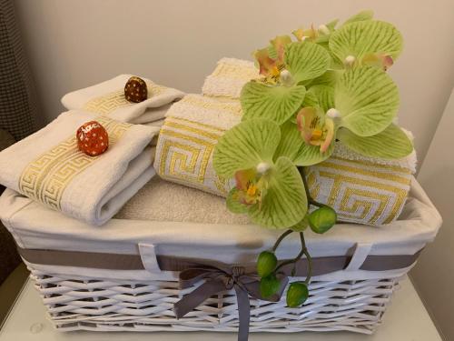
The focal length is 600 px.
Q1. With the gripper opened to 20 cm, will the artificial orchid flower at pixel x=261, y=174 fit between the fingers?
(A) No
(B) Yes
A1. (B) Yes

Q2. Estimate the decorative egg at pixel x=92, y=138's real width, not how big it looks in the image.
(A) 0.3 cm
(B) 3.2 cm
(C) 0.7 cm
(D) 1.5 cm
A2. (B) 3.2 cm

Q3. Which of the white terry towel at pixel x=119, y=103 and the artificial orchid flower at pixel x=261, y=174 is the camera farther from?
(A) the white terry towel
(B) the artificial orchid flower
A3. (A) the white terry towel

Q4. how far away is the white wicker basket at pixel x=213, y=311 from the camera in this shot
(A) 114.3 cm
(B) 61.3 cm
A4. (B) 61.3 cm

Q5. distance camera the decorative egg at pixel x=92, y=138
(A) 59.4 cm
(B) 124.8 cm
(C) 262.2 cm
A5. (A) 59.4 cm

